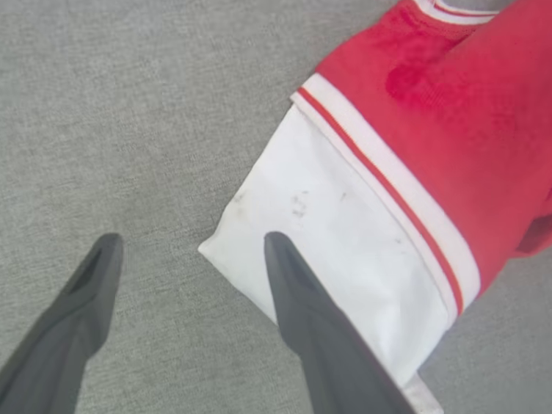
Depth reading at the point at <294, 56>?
8.0 in

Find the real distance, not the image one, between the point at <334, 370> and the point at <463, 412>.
7.3 in

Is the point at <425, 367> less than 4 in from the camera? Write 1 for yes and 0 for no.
0

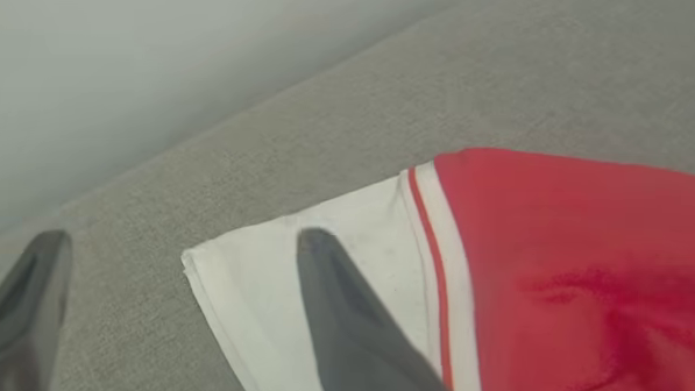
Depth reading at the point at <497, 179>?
12.5 in

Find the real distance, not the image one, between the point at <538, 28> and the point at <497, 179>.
7.6 in

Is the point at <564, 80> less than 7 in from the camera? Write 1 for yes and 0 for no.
0

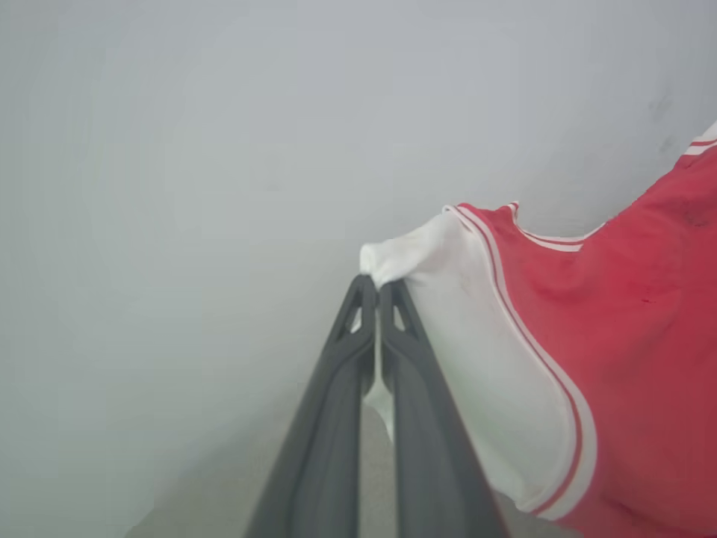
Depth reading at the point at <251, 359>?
23.6 in

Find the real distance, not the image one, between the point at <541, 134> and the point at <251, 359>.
22.8 in

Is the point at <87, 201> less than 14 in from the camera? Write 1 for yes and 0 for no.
0

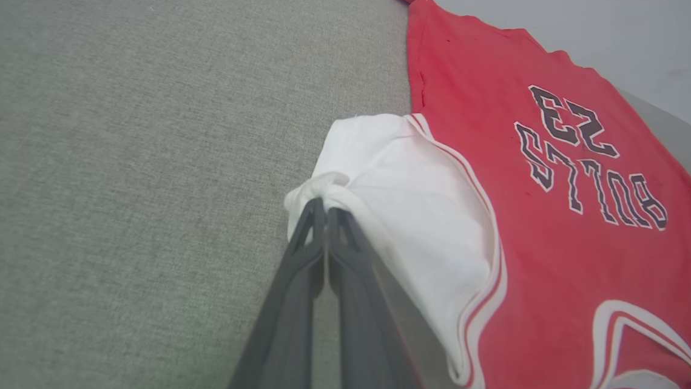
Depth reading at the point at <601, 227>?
9.0 in

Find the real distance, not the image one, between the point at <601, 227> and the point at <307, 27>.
11.4 in

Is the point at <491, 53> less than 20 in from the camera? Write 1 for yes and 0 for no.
1

